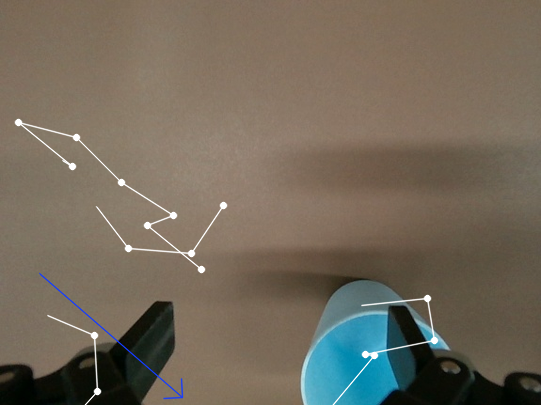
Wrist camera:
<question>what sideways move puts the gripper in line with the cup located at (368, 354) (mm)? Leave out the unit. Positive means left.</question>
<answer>-55</answer>
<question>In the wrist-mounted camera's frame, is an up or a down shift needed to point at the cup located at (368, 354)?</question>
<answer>down</answer>
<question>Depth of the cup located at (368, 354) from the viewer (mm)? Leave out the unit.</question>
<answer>255</answer>
